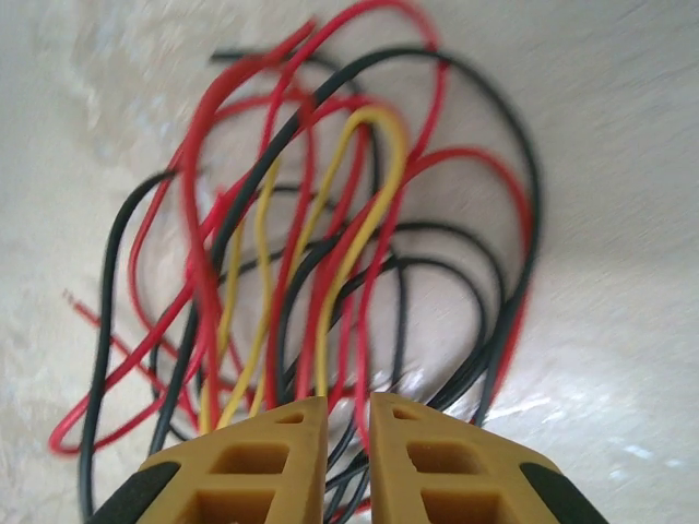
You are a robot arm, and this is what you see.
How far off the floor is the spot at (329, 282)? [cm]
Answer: around 2.0 cm
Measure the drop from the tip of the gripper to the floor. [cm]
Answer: around 5.4 cm
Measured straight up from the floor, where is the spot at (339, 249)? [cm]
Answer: around 2.1 cm
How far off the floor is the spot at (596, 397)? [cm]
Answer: around 0.0 cm
